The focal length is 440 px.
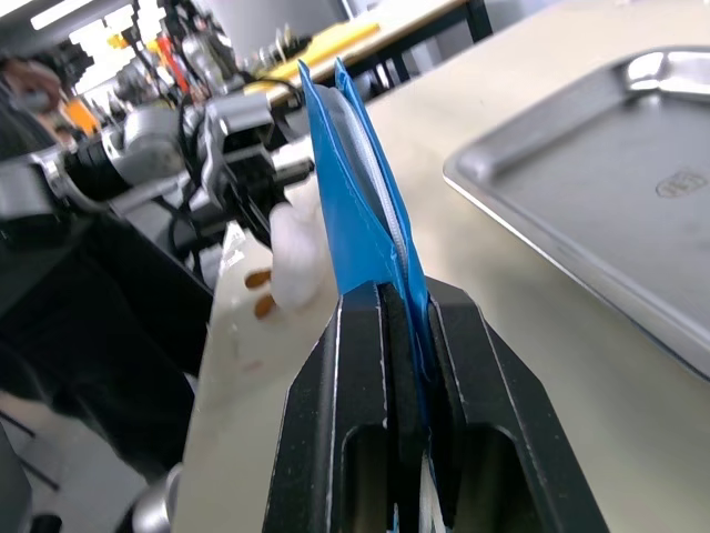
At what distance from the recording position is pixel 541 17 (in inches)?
26.18

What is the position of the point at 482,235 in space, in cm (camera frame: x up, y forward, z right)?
(1.7, 28.7, 8.4)

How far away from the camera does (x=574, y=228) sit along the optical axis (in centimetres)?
25.2

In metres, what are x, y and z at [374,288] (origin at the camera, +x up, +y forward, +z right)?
(-0.005, 0.081, 0.004)

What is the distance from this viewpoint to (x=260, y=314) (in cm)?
34.5

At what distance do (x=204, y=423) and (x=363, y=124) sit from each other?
0.753ft

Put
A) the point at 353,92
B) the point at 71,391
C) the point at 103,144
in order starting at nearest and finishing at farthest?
the point at 353,92
the point at 103,144
the point at 71,391

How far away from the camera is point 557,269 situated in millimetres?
231

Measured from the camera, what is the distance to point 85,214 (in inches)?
17.44

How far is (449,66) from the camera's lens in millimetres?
685

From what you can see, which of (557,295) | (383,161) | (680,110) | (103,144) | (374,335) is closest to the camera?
(374,335)

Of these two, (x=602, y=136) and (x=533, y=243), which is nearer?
(x=533, y=243)

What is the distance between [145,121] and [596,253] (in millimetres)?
365

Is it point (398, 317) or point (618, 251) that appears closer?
point (398, 317)

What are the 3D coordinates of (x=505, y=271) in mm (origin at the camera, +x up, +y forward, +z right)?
(-6, 249, 87)

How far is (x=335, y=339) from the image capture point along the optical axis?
2.70 inches

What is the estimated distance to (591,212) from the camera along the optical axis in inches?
10.15

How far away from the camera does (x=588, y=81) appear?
1.142 ft

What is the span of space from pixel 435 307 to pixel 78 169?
0.45 meters

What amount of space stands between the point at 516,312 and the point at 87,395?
2.722ft

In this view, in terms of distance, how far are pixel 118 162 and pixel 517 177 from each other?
1.130ft

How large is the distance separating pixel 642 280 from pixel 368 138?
16.0 cm

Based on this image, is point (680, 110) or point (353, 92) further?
point (680, 110)
